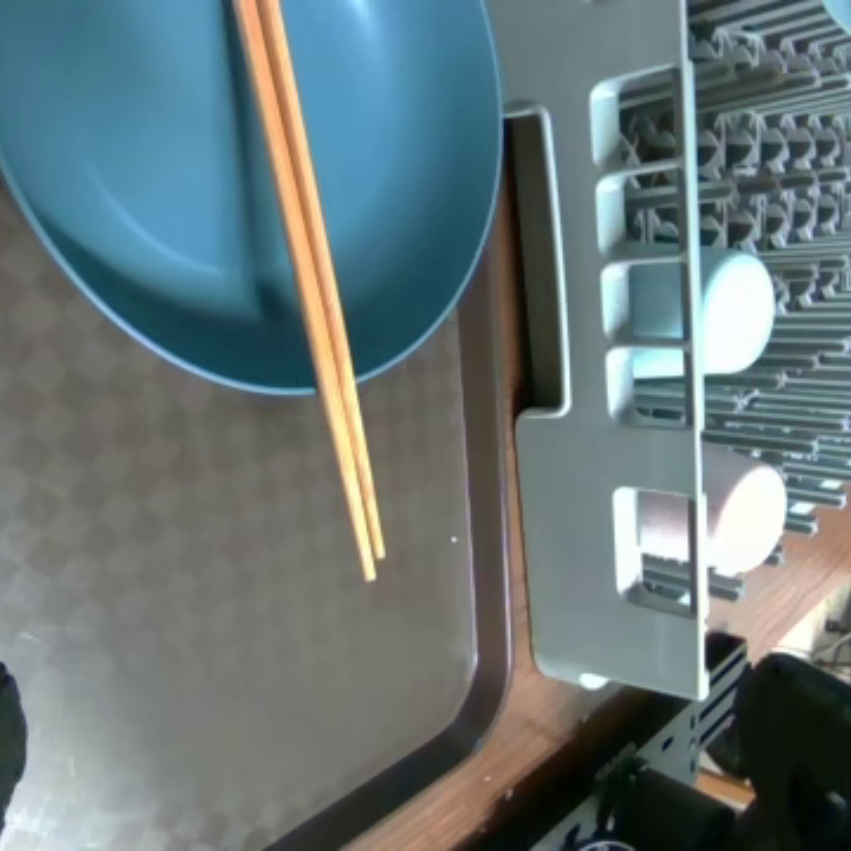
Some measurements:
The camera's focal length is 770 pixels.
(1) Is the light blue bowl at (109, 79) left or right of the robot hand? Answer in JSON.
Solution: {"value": "left"}
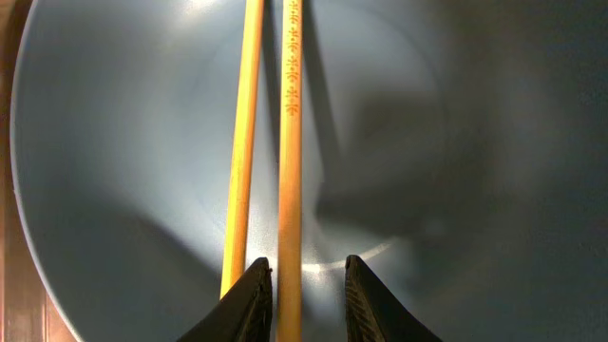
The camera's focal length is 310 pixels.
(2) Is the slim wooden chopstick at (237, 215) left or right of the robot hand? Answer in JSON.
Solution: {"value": "left"}
